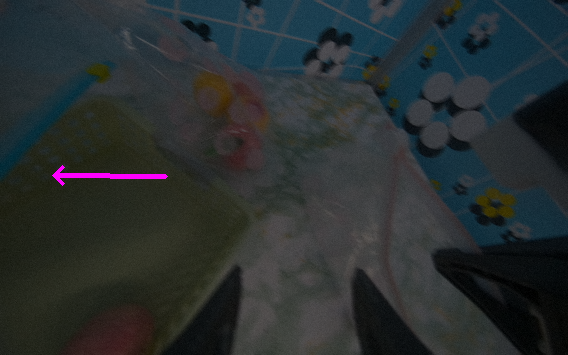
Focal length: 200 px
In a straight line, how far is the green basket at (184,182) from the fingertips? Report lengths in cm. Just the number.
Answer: 21.5
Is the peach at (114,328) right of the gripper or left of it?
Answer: left
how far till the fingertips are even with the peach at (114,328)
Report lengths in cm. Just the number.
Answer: 2.8
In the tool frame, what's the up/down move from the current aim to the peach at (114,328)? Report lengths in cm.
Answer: 9.6 down
